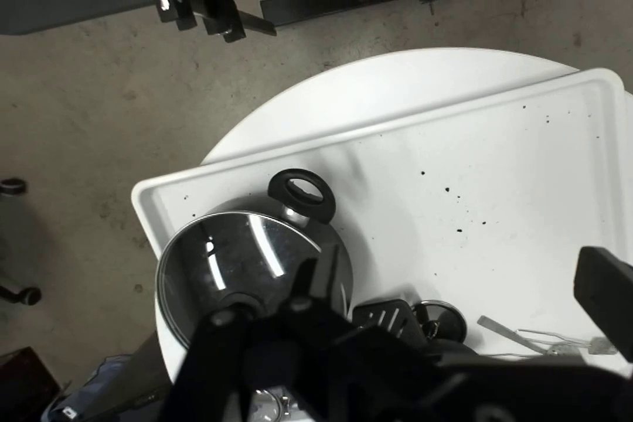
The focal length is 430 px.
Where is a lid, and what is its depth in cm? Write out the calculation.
Position in the image: (234, 264)
Opposite edges: (211, 214), (249, 305)
Span in pixels = √((249 - 211)² + (305 - 214)²) = 99 px
True span ≈ 11.8 cm
Depth = focal length · true span / span in pixels = 430 · 11.8 / 99 = 51.3 cm
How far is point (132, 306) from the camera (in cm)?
157.8
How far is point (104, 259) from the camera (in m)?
1.522
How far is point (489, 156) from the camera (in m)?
0.551
